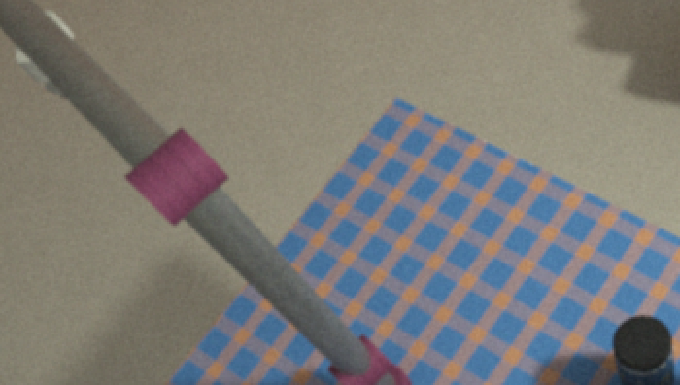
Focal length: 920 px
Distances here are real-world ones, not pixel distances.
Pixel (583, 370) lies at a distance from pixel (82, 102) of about 63.5 centimeters.
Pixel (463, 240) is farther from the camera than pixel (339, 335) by 25.8 centimeters.
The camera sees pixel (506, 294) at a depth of 117.5 centimeters.
